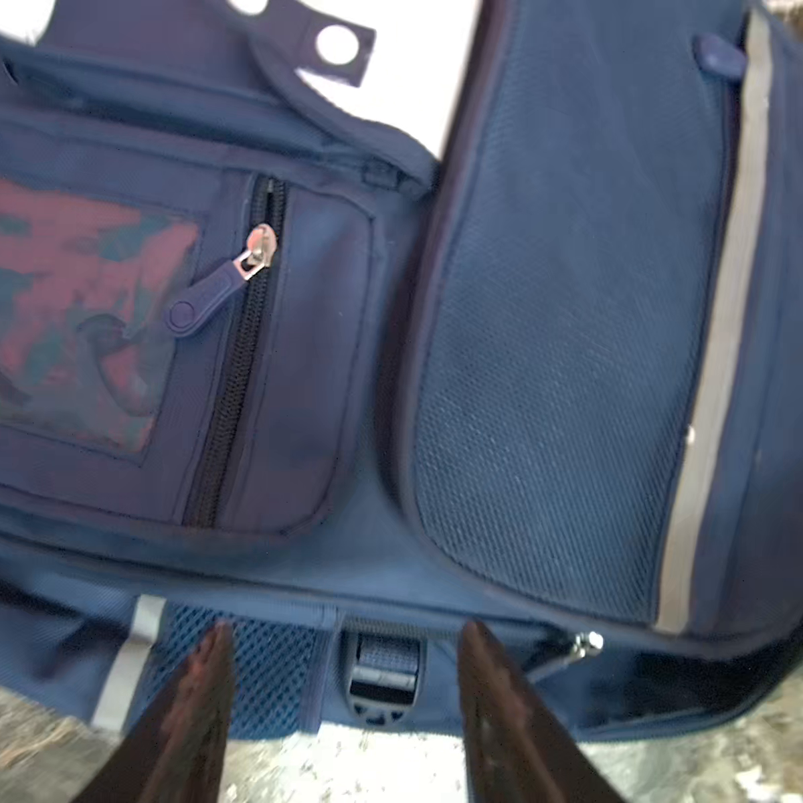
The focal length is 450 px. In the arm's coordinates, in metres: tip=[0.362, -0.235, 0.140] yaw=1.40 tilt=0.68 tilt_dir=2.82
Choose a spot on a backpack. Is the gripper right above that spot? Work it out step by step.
Backpack: pixel (281, 375)
Going straight down, the gripper lands at: (325, 590)
Offset right in the picture ~ -0.015 m
Offset up in the picture ~ 0.066 m
Picture right, in the arm's axes = (cos(yaw), sin(yaw)) = (cos(1.40), sin(1.40)) = (0.170, 0.985)
Picture up, in the arm's axes = (-sin(yaw), cos(yaw)) = (-0.985, 0.170)
Move = offset right * picture right + offset up * picture up = -0.015 * (0.170, 0.985) + 0.066 * (-0.985, 0.170) = (-0.068, -0.004) m
Goal = tip + move = (0.362, -0.235) + (-0.068, -0.004) = (0.294, -0.239) m
Distance to move = sqrt((-0.068)**2 + (-0.004)**2) = 0.068 m
Lined up (within 0.02 m)? 0.068 >= 0.02, so no
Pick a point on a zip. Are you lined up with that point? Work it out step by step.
Zip: pixel (268, 193)
Going straight down, the gripper lands at: (325, 590)
Offset right in the picture ~ -0.022 m
Offset up in the picture ~ 0.125 m
Picture right, in the arm's axes = (cos(yaw), sin(yaw)) = (cos(1.40), sin(1.40)) = (0.170, 0.985)
Picture up, in the arm's axes = (-sin(yaw), cos(yaw)) = (-0.985, 0.170)
Move = offset right * picture right + offset up * picture up = -0.022 * (0.170, 0.985) + 0.125 * (-0.985, 0.170) = (-0.127, 0.000) m
Goal = tip + move = (0.362, -0.235) + (-0.127, 0.000) = (0.235, -0.235) m
Distance to move = sqrt((-0.127)**2 + 0.000**2) = 0.127 m
Lined up (within 0.02 m)? 0.127 >= 0.02, so no
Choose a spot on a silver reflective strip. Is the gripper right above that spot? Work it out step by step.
Silver reflective strip: pixel (713, 391)
Going straight down, the gripper lands at: (325, 590)
Offset right in the picture ~ 0.133 m
Offset up in the picture ~ 0.060 m
Picture right, in the arm's axes = (cos(yaw), sin(yaw)) = (cos(1.40), sin(1.40)) = (0.170, 0.985)
Picture up, in the arm's axes = (-sin(yaw), cos(yaw)) = (-0.985, 0.170)
Move = offset right * picture right + offset up * picture up = 0.133 * (0.170, 0.985) + 0.060 * (-0.985, 0.170) = (-0.036, 0.141) m
Goal = tip + move = (0.362, -0.235) + (-0.036, 0.141) = (0.326, -0.094) m
Distance to move = sqrt((-0.036)**2 + 0.141**2) = 0.146 m
Lined up (within 0.02 m)? 0.146 >= 0.02, so no
